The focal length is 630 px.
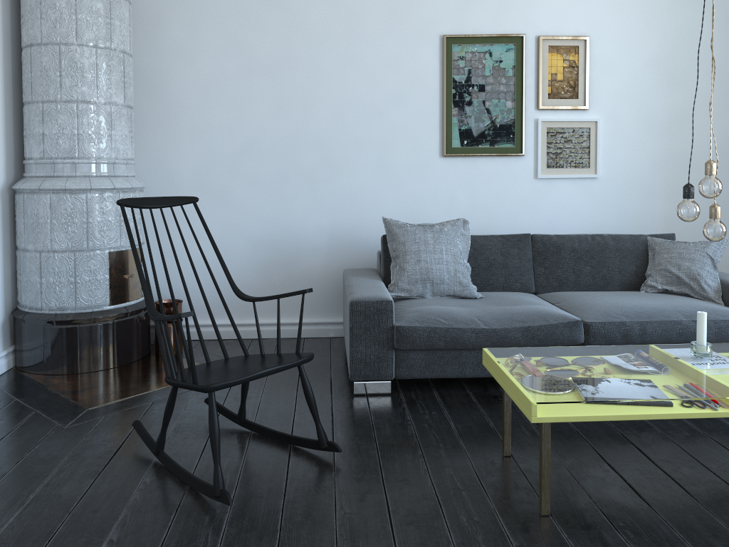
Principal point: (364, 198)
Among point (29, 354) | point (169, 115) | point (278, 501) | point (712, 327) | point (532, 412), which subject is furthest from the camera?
point (169, 115)

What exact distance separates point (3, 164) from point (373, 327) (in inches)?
89.9

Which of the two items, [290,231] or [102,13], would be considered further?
[290,231]

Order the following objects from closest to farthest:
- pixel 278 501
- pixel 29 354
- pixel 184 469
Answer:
1. pixel 278 501
2. pixel 184 469
3. pixel 29 354

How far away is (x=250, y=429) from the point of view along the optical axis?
2.68 meters

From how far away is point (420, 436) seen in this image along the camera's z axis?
8.61 ft

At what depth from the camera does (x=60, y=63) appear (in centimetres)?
346

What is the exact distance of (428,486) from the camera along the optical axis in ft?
7.26

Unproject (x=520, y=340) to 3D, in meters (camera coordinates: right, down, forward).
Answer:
(0.77, 0.70, 3.10)

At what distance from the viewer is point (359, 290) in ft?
10.8

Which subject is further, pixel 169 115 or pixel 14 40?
pixel 169 115

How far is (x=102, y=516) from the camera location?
2.02 m

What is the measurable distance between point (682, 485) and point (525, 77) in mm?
2728

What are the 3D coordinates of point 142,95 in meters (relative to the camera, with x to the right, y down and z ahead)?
(-1.46, -0.68, 4.10)

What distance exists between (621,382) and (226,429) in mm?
8814

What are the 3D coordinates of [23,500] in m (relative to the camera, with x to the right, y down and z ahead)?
(-1.16, 1.02, 2.13)

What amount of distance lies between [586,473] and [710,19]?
3402 millimetres

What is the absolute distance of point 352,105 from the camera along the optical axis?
4.19 meters

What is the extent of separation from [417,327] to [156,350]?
5.64ft

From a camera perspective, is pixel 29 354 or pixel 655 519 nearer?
pixel 655 519

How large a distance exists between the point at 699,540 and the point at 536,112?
2.89 meters

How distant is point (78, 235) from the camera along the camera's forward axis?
11.4ft

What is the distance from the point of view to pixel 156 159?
412 cm
